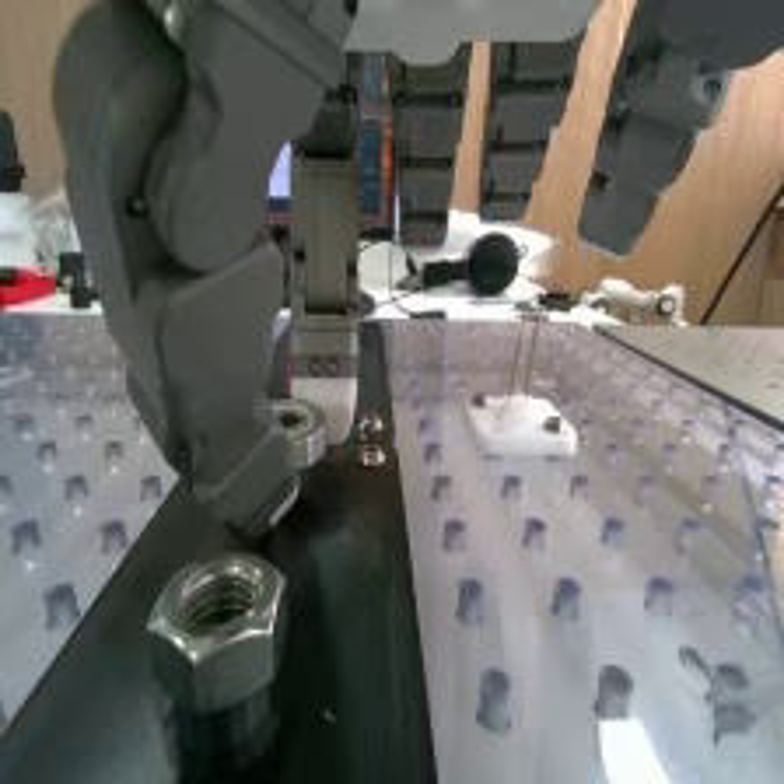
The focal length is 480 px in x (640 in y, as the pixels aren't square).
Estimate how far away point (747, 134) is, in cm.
259.5
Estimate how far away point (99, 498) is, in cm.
15.2
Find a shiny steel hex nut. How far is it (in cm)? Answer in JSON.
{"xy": [215, 631], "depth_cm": 6.7}
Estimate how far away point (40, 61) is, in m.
2.29
